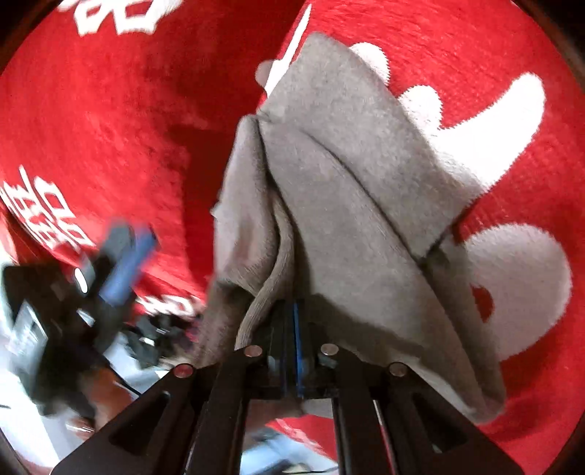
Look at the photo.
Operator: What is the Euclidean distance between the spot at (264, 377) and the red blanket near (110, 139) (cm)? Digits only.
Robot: 30.0
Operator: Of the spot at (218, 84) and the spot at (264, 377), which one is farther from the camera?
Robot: spot at (218, 84)
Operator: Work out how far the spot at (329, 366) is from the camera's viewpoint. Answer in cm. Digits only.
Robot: 7.4
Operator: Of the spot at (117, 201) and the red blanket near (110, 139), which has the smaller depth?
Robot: red blanket near (110, 139)
